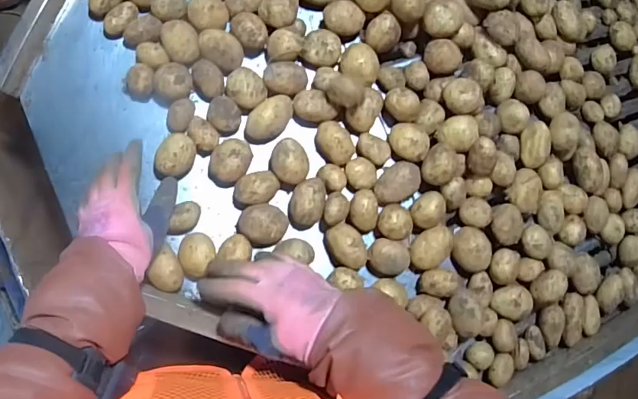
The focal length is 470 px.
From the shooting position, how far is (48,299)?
0.354 m

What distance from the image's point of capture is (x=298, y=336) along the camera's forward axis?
41.4cm

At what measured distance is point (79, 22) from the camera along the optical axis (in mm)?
534

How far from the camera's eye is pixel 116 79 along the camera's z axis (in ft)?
1.774

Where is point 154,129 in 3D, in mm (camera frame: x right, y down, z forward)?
(-196, -89, 549)

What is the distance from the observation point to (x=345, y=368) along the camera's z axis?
0.389 meters

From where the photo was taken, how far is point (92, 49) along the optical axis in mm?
535

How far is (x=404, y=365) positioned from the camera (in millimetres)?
378

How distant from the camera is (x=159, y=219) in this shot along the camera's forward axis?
47.4 centimetres

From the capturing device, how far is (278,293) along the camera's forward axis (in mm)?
427

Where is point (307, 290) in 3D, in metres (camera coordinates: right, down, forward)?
(-0.010, 0.083, 0.431)
